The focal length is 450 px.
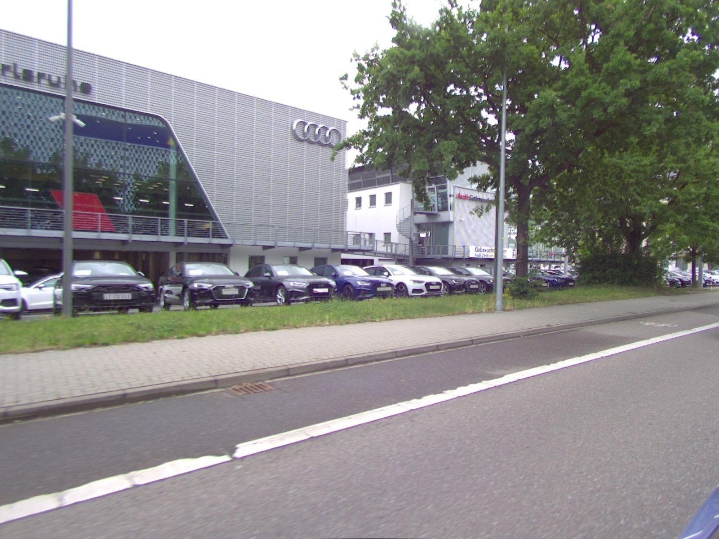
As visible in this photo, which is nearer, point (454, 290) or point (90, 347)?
point (90, 347)

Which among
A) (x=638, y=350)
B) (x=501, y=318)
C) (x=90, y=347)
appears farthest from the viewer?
(x=501, y=318)

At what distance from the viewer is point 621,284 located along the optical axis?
23.6m

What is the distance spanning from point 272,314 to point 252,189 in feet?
68.0

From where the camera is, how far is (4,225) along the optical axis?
865 inches

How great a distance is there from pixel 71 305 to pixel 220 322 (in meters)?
3.41

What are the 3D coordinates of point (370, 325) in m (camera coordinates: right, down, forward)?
(0.24, 1.15, 9.46)

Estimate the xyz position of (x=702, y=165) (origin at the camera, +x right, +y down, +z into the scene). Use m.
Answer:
(15.20, -4.41, 19.18)

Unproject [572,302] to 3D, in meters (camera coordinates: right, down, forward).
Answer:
(7.47, 1.14, 15.41)

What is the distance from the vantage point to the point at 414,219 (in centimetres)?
4425

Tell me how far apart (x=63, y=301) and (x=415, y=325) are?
24.2ft

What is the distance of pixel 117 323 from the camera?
829cm

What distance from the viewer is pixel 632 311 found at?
1352 cm

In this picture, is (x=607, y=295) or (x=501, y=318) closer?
(x=501, y=318)

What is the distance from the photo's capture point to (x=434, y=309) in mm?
11773

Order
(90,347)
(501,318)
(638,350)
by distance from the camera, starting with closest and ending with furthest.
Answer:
(90,347), (638,350), (501,318)

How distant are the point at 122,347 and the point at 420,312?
6.78 metres

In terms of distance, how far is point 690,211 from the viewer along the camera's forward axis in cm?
1930

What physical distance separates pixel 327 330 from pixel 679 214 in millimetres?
17581

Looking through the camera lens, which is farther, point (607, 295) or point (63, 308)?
point (607, 295)

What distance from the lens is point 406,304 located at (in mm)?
12446

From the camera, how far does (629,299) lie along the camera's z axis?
17.4 metres

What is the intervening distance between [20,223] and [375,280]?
17.1 m
